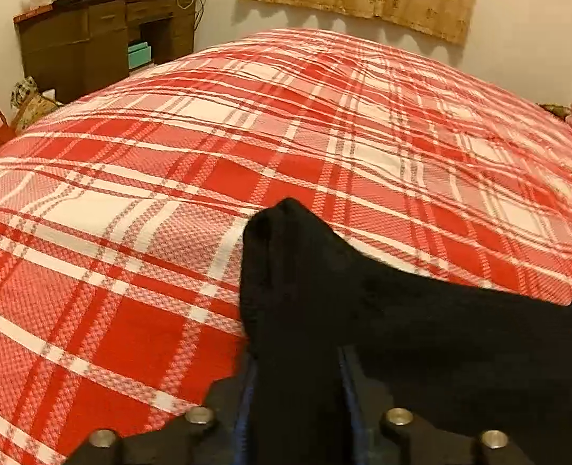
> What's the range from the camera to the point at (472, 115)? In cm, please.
approx. 51.9 cm
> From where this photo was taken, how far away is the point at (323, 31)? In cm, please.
approx. 114.2 cm
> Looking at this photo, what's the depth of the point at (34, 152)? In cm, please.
approx. 20.9 cm
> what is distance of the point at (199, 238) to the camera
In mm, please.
approx. 157 mm
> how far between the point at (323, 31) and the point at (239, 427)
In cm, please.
approx. 139.4 cm
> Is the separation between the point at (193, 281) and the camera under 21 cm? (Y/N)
Y
